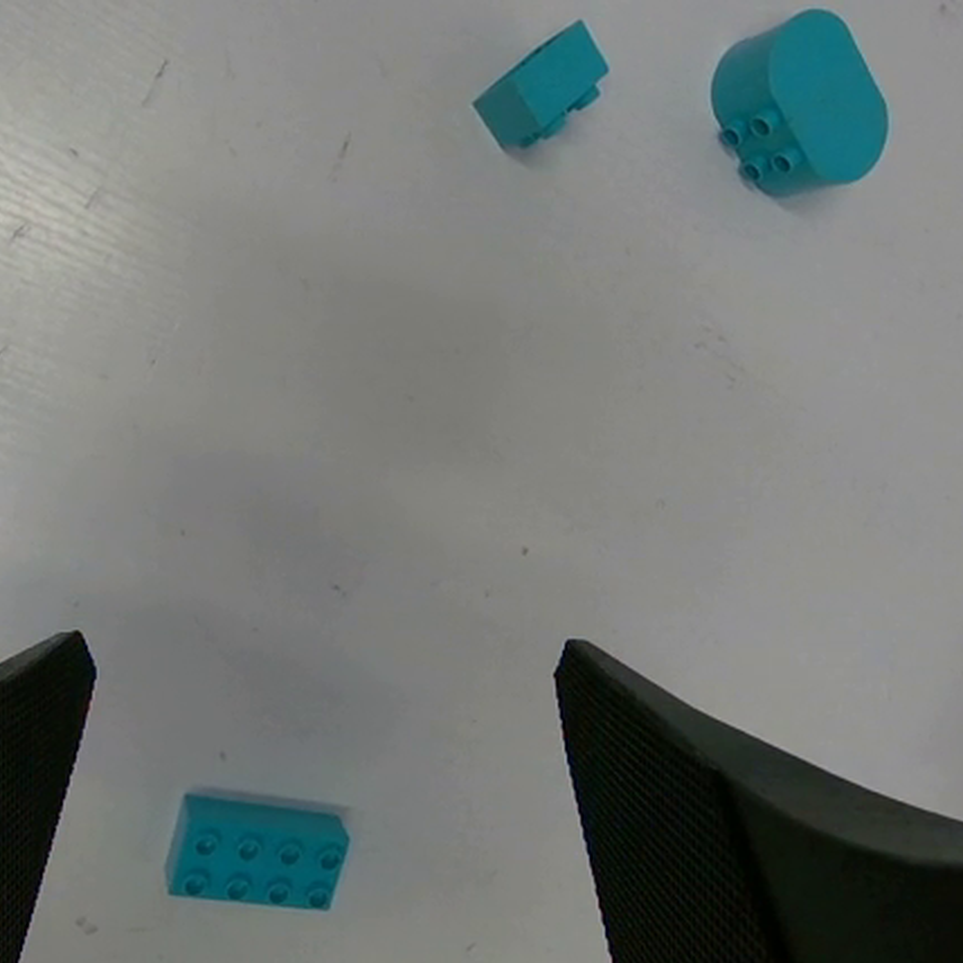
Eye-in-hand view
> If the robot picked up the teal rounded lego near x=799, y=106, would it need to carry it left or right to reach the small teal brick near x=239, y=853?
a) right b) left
b
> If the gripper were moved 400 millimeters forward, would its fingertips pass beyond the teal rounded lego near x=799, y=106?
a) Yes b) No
a
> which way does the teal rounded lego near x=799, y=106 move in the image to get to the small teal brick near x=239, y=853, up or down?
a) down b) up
a
